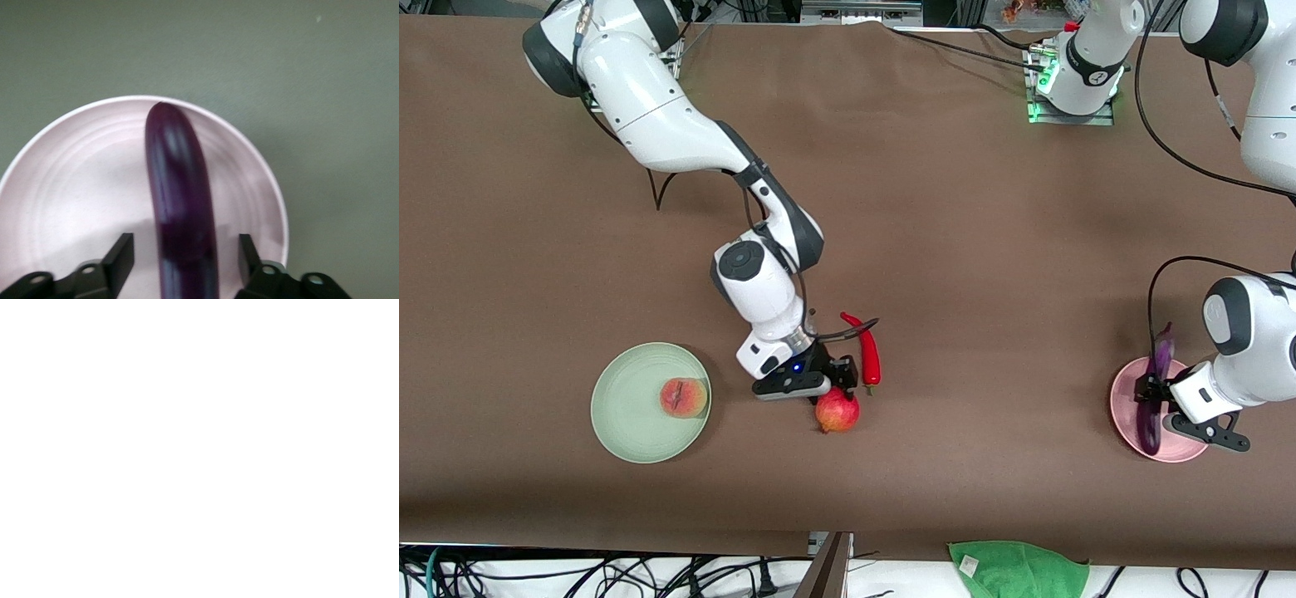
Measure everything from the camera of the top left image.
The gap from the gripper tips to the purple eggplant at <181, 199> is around 1.7 inches.
